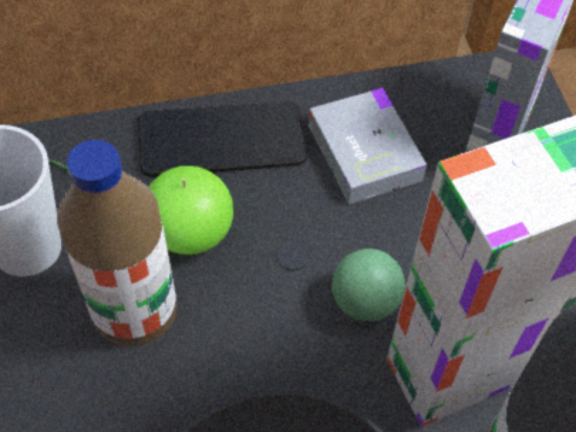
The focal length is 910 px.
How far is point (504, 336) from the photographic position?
58.0 centimetres

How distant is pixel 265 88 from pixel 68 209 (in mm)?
306

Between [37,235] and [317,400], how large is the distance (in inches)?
9.49

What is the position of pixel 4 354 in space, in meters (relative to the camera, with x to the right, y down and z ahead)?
(-0.208, 0.103, 0.706)

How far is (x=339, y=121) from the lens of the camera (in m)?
0.800

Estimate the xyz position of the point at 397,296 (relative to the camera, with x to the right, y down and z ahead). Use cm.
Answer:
(8.3, 6.1, 69.1)

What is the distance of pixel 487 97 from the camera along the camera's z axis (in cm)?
71.3

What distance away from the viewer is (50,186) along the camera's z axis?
684 mm

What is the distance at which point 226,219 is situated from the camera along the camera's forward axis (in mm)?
725

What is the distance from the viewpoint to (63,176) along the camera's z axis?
31.26 inches

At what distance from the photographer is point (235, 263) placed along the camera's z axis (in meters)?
0.751

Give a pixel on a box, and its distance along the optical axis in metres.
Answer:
(563, 230), 0.475 metres

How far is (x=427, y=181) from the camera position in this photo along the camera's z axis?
0.799 metres
